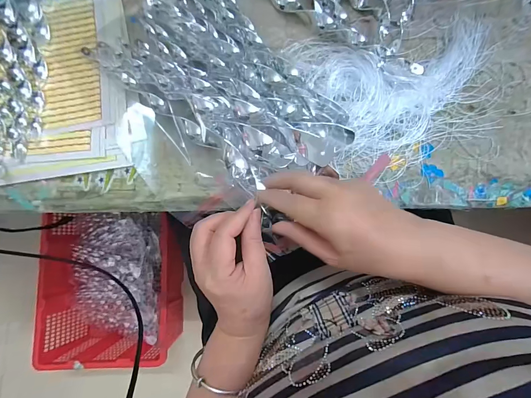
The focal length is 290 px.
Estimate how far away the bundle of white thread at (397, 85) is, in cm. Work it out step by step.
Endpoints: (283, 57), (486, 29)
Actual size ~ 25.0 cm
Size in the image = sqrt((486 - 283)**2 + (57 - 29)**2) = 205 px
Distance from the camera = focal length * actual size / size in the image = 290 * 25.0 / 205 = 35.4 cm
